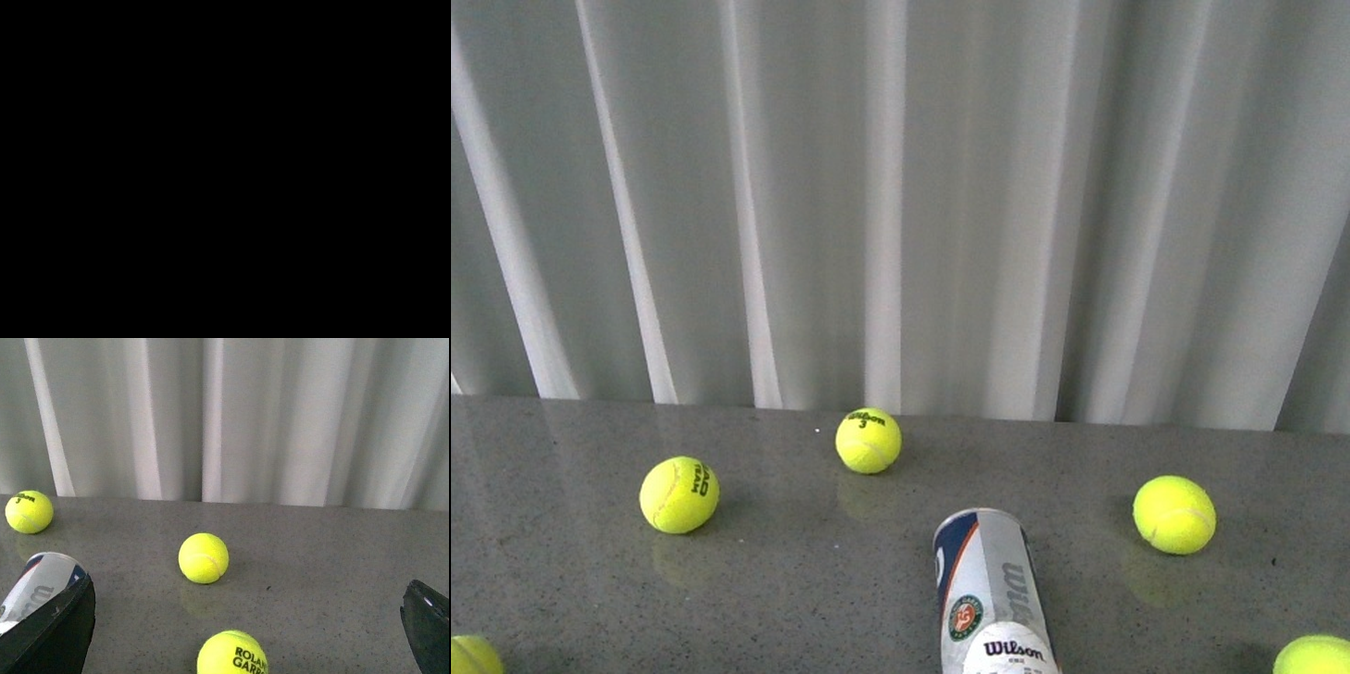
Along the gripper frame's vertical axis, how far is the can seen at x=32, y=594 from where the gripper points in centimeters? down: 19.4 cm
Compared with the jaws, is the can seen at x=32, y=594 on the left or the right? left
